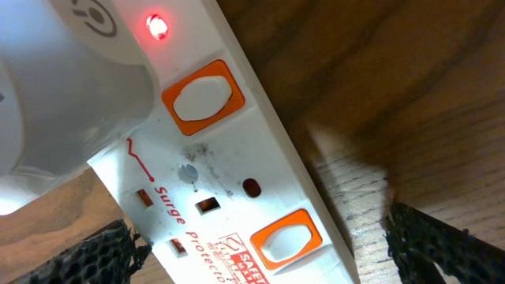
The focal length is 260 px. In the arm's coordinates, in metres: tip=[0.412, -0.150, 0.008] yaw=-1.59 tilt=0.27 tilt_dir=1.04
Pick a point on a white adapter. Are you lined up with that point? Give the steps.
White adapter: pixel (54, 94)
Going straight down, the gripper lands at: (249, 234)
Error right in the image: about -0.026 m
Error up in the image: about 0.056 m
Image right, in the arm's axes = (cos(yaw), sin(yaw)) = (cos(-1.59), sin(-1.59)) = (-0.019, -1.000)
Image up, in the arm's axes = (-sin(yaw), cos(yaw)) = (1.000, -0.019)
Move = error right * image right + error up * image up = -0.026 * (-0.019, -1.000) + 0.056 * (1.000, -0.019) = (0.056, 0.025) m
New position = tip + move = (0.412, -0.150) + (0.056, 0.025) = (0.468, -0.125) m
Length of the move = sqrt(0.056^2 + 0.025^2) = 0.061 m
Lined up (within 0.02 m)? 0.061 >= 0.02, so no
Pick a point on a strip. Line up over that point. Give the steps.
Strip: pixel (229, 181)
Going straight down, the gripper lands at: (249, 234)
Error right in the image: about -0.004 m
Error up in the image: about 0.025 m
Image right, in the arm's axes = (cos(yaw), sin(yaw)) = (cos(-1.59), sin(-1.59)) = (-0.019, -1.000)
Image up, in the arm's axes = (-sin(yaw), cos(yaw)) = (1.000, -0.019)
Move = error right * image right + error up * image up = -0.004 * (-0.019, -1.000) + 0.025 * (1.000, -0.019) = (0.025, 0.004) m
New position = tip + move = (0.412, -0.150) + (0.025, 0.004) = (0.437, -0.146) m
Length of the move = sqrt(0.025^2 + 0.004^2) = 0.025 m
Already lined up (within 0.02 m)? 0.025 >= 0.02, so no
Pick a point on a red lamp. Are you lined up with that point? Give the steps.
Red lamp: pixel (158, 25)
Going straight down, the gripper lands at: (249, 234)
Error right in the image: about -0.023 m
Error up in the image: about 0.071 m
Image right, in the arm's axes = (cos(yaw), sin(yaw)) = (cos(-1.59), sin(-1.59)) = (-0.019, -1.000)
Image up, in the arm's axes = (-sin(yaw), cos(yaw)) = (1.000, -0.019)
Move = error right * image right + error up * image up = -0.023 * (-0.019, -1.000) + 0.071 * (1.000, -0.019) = (0.071, 0.022) m
New position = tip + move = (0.412, -0.150) + (0.071, 0.022) = (0.483, -0.128) m
Length of the move = sqrt(0.071^2 + 0.022^2) = 0.074 m
Lined up (within 0.02 m)? 0.074 >= 0.02, so no
